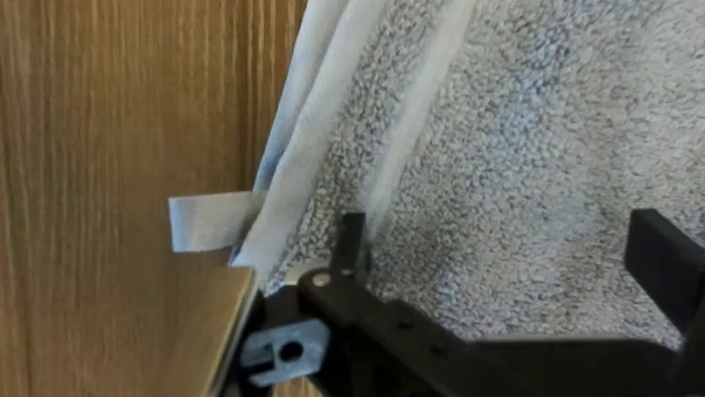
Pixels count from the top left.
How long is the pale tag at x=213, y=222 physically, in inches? 1.1 in
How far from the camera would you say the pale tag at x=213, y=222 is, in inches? 6.4 in
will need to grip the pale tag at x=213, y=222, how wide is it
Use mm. 19 mm
